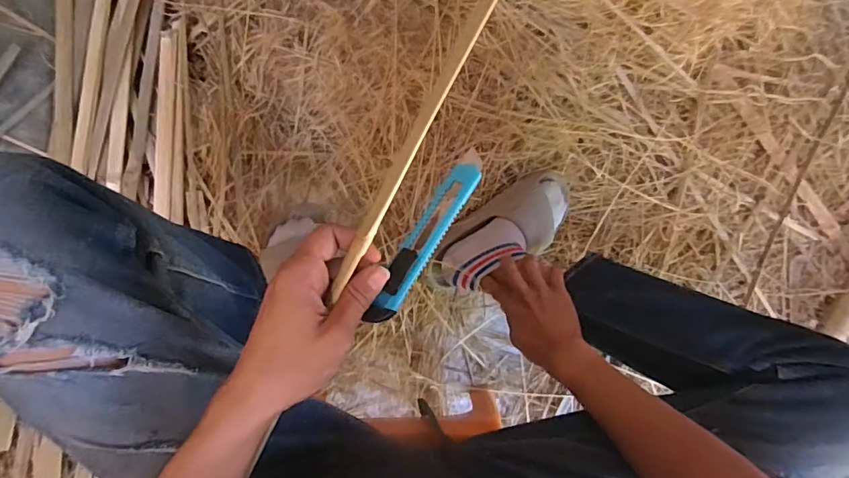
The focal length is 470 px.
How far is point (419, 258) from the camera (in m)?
0.35
